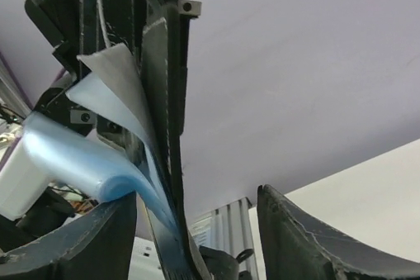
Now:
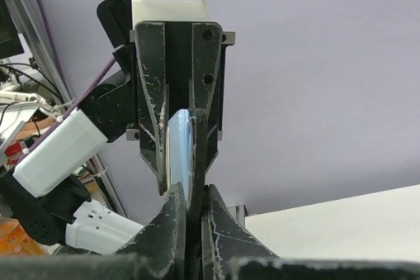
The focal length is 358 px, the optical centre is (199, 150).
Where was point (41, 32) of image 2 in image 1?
[0, 70]
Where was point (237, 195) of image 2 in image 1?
[234, 189]
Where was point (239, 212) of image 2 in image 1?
[243, 205]
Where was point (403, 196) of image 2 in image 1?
[405, 153]
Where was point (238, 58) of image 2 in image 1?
[200, 50]
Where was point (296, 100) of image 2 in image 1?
[271, 79]
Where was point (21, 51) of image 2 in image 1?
out of view
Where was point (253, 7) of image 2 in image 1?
out of view
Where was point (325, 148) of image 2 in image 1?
[314, 121]
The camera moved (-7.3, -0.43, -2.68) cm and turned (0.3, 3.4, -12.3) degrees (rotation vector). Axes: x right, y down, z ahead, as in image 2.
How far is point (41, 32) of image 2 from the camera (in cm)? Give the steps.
In image 1: (0, 70)
Lens distortion: small
Corrected for the turn = (0, 70) rotated by (-0.3, -3.4, 12.3) degrees = (-6, 25)
Disparity in x = -6 - 41 = -47 px
Pixels from centre = -6 - 199 = -205 px
Depth = (focal length × move right - pixels from centre × move ahead) / disparity = (358 × (-7.3) - (-205) × (-2.68)) / (-47) = (-2613.4 - 549.4) / (-47) = -3162.8 / (-47) = 67.3 cm
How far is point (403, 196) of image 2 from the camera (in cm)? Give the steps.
In image 1: (405, 153)
Lens distortion: small
Corrected for the turn = (405, 153) rotated by (-0.3, -3.4, 12.3) degrees = (373, 195)
Disparity in x = 373 - 403 = -30 px
Pixels from centre = 373 - 199 = 174 px
Depth = (focal length × move right - pixels from centre × move ahead) / disparity = (358 × (-7.3) - 174 × (-2.68)) / (-30) = (-2613.4 - (-466.32)) / (-30) = -2147.08 / (-30) = 71.6 cm
